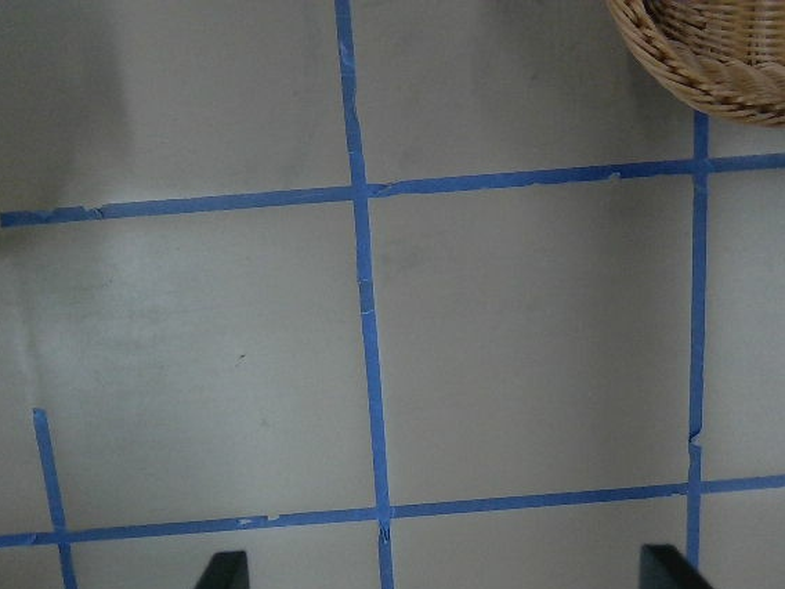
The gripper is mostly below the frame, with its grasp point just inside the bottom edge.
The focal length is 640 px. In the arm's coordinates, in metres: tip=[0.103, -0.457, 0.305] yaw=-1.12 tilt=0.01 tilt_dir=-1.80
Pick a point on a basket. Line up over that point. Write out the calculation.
Basket: pixel (744, 61)
Going straight down, the gripper lands at: (405, 360)
Error right in the image ≈ 0.225 m
Error up in the image ≈ 0.198 m
Image right, in the arm's axes = (cos(yaw), sin(yaw)) = (cos(-1.12), sin(-1.12)) = (0.436, -0.900)
Image up, in the arm's axes = (-sin(yaw), cos(yaw)) = (0.900, 0.436)
Move = error right · image right + error up · image up = 0.225 · (0.436, -0.900) + 0.198 · (0.900, 0.436) = (0.276, -0.116) m
Target = tip + move = (0.103, -0.457) + (0.276, -0.116) = (0.379, -0.573) m
Distance to move = √(0.276² + (-0.116)²) = 0.299 m
Lined up to begin with (within 0.02 m)? 0.299 ≥ 0.02, so no
